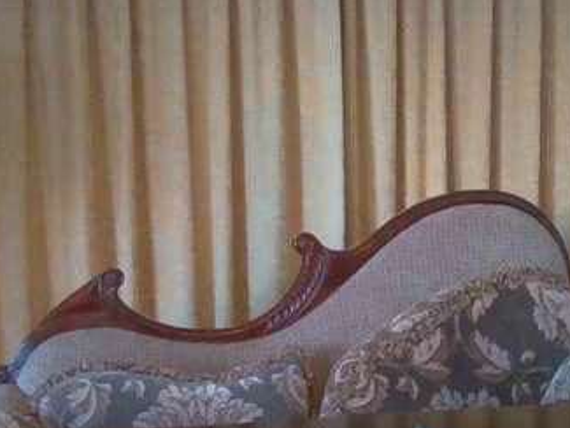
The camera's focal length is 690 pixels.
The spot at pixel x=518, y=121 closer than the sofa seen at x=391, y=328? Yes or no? no
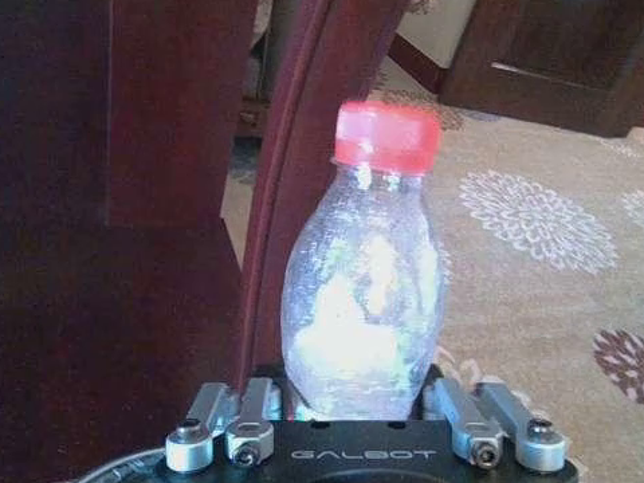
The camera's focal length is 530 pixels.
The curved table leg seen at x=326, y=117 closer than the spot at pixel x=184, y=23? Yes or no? yes
